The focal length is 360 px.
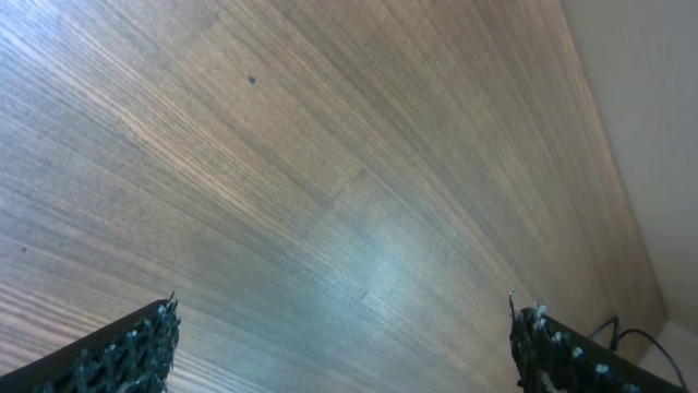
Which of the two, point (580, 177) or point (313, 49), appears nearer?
point (313, 49)

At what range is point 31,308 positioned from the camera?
23.8cm

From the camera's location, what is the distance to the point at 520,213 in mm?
456

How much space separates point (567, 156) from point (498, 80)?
0.580 ft

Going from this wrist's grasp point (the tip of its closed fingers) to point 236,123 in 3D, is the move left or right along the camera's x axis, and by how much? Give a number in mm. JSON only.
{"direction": "left", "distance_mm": 84}

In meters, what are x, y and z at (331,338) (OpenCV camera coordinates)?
(-0.020, 0.148, 0.369)

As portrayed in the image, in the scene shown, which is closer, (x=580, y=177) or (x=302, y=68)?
(x=302, y=68)

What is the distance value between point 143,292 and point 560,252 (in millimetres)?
541

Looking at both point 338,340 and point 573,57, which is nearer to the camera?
point 338,340

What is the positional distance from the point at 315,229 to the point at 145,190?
0.140 metres

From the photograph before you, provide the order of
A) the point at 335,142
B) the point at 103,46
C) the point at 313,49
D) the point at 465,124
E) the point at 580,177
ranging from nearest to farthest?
the point at 103,46
the point at 313,49
the point at 335,142
the point at 465,124
the point at 580,177

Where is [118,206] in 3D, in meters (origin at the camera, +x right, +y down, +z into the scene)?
(-0.161, 0.007, 0.245)

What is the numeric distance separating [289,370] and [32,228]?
0.815 feet

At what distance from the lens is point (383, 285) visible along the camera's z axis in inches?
15.02

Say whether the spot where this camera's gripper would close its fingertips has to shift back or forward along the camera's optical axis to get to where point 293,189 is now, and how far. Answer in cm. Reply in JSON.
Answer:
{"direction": "forward", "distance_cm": 20.6}

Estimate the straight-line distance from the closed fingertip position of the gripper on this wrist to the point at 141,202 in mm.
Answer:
217

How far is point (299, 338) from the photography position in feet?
1.150

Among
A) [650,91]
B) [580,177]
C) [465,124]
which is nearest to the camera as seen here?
[465,124]

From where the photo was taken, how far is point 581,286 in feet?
1.943

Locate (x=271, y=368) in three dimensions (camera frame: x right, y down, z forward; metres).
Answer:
(-0.077, 0.168, 0.346)

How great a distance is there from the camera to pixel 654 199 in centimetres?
54.1

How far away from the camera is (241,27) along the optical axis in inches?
9.76

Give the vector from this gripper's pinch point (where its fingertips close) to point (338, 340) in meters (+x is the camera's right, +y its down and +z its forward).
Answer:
(-0.011, 0.118, 0.280)

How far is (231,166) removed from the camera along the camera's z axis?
10.73 inches

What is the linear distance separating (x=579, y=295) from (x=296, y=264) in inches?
20.84

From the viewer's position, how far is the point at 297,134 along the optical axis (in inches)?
11.40

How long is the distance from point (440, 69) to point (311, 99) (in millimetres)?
133
